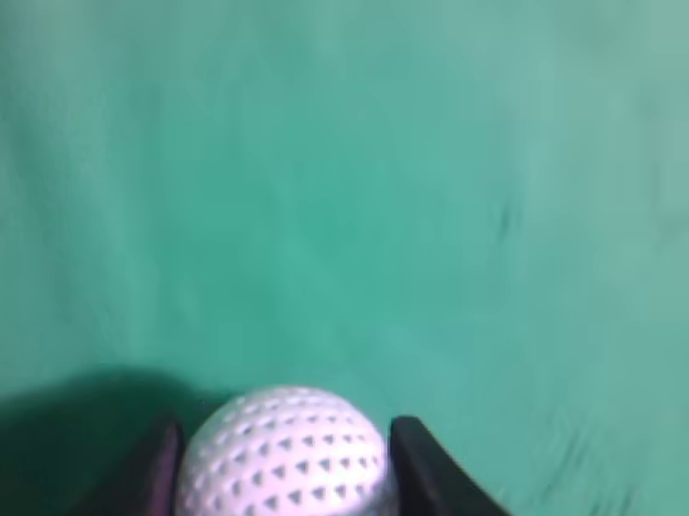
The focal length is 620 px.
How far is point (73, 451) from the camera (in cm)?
18.8
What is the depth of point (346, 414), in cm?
10.4
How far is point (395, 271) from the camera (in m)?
0.173
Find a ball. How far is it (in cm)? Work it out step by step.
Position in the image: (287, 492)
Endpoints: (177, 495), (396, 495)
Size in the image = 396 - 177 = 219 px
True size ≈ 3.5 cm
Depth = focal length · true size / size in the image = 620 · 3.5 / 219 = 9.9 cm
